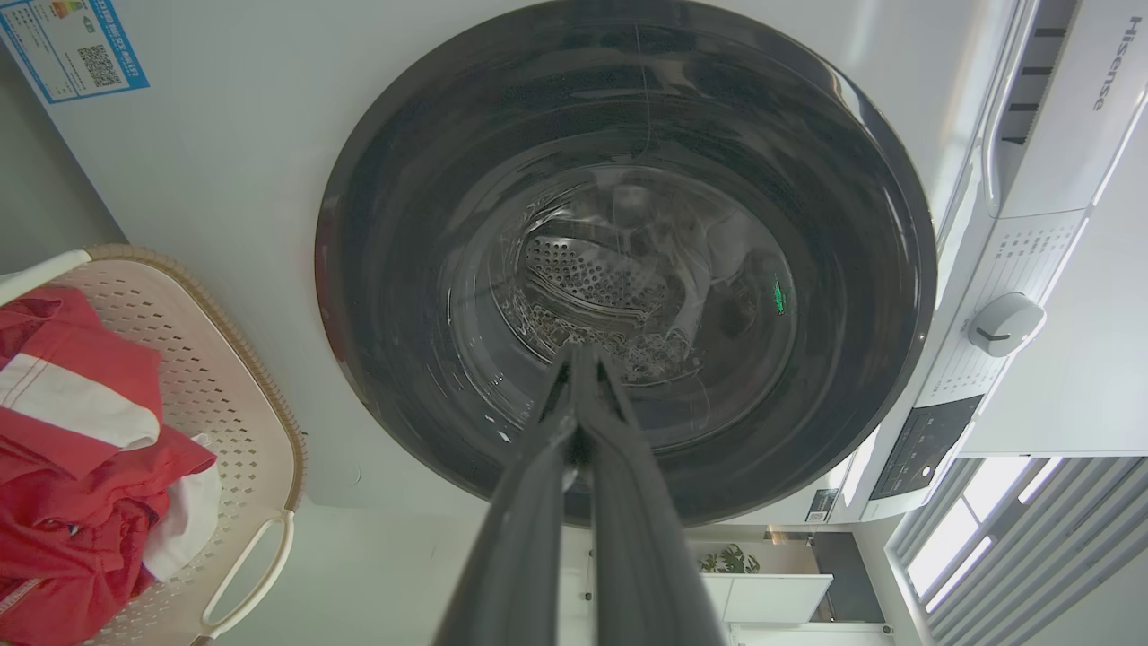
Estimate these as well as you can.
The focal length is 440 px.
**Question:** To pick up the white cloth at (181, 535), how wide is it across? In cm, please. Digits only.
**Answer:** 4.5

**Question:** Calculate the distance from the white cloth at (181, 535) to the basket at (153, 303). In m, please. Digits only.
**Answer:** 0.222

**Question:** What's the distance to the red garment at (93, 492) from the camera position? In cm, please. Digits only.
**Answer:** 31.8

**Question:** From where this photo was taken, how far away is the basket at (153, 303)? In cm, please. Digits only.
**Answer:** 33.3

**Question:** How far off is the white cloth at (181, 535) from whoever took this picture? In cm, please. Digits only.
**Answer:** 39.3

